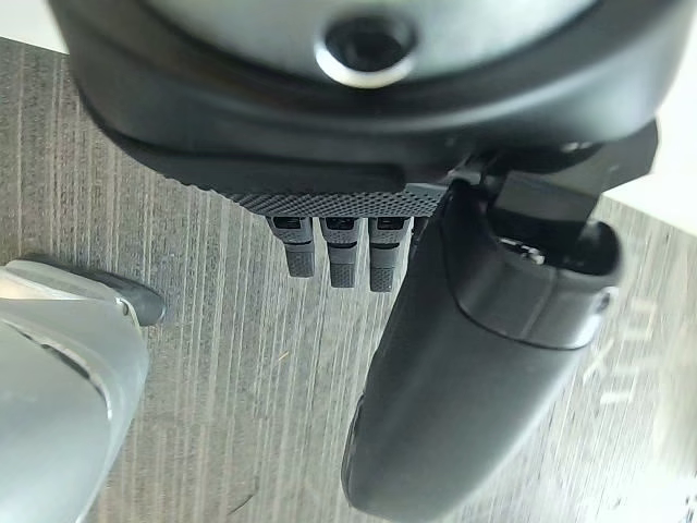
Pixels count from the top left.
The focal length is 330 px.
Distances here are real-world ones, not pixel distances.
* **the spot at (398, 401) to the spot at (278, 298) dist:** 58 cm
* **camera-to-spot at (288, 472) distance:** 68 cm
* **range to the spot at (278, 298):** 63 cm
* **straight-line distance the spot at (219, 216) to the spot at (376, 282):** 45 cm
